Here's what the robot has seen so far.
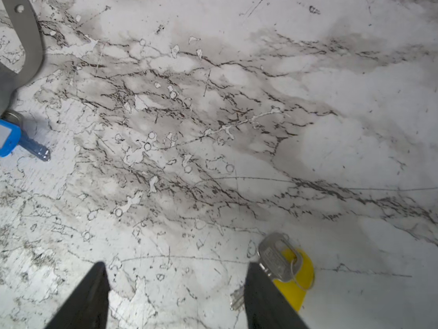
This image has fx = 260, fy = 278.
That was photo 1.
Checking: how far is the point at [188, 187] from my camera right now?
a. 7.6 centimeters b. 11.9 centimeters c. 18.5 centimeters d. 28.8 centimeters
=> c
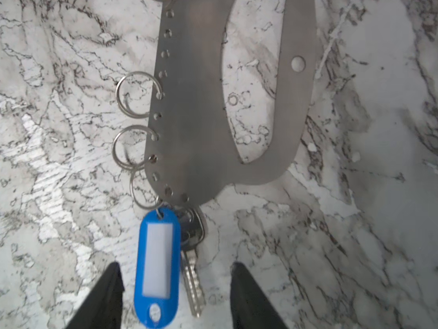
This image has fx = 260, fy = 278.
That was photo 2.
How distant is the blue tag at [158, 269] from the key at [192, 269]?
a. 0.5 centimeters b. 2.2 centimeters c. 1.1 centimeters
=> b
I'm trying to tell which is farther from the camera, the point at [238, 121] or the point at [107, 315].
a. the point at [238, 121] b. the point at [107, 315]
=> a
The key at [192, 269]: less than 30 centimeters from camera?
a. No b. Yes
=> b
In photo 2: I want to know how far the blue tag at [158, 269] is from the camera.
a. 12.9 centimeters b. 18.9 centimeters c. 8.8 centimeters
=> a
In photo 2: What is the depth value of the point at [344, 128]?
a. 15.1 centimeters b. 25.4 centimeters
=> a
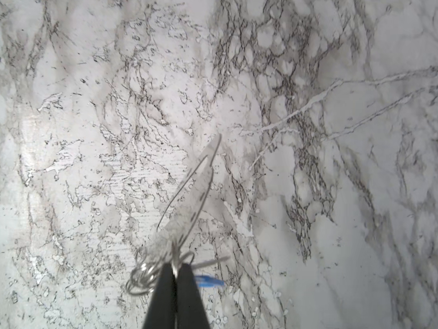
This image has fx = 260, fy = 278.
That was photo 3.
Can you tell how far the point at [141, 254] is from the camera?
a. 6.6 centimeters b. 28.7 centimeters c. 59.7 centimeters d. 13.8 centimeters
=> b
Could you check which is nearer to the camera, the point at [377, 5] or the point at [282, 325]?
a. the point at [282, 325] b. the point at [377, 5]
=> a
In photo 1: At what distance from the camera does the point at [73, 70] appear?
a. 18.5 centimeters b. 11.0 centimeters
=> a
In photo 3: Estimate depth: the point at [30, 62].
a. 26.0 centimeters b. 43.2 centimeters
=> a
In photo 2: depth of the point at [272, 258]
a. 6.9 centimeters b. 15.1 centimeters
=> b
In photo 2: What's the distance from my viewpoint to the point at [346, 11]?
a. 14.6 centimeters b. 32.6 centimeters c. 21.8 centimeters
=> a
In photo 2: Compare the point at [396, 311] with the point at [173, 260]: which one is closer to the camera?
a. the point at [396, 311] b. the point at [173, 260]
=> b
